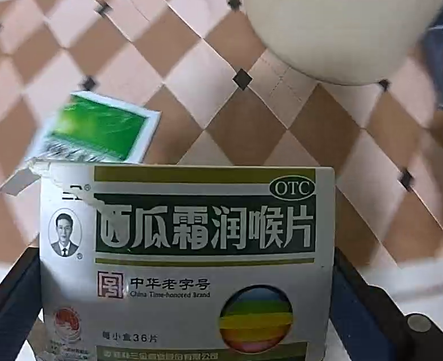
From the lens, the green sachet @ (97,130) is about 26.3 cm away.
Along the camera's viewing axis, the spot at pixel (13,38) is 29.7 cm out.
The range from the camera to the spot at pixel (304,287) is 10.6 cm.
Going straight from the spot at pixel (304,287) to the green sachet @ (97,130) covers 21.5 cm.
